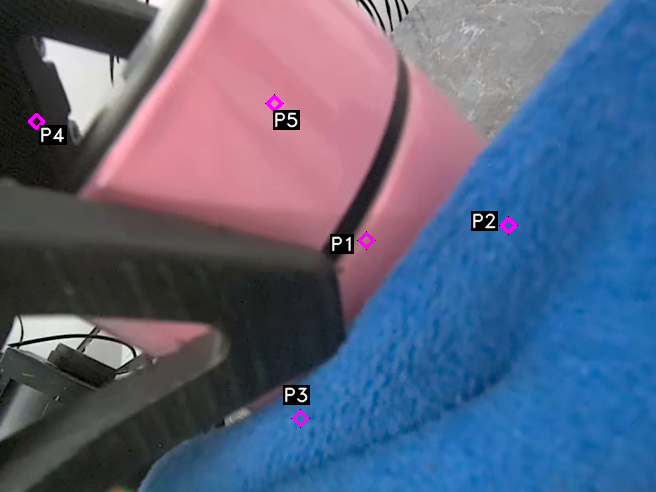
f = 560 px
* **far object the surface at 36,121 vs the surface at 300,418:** the surface at 36,121
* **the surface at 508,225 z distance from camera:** 0.064 metres
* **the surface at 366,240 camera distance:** 0.070 metres
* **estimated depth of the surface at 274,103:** 0.065 metres
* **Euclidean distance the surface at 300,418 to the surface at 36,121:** 0.091 metres
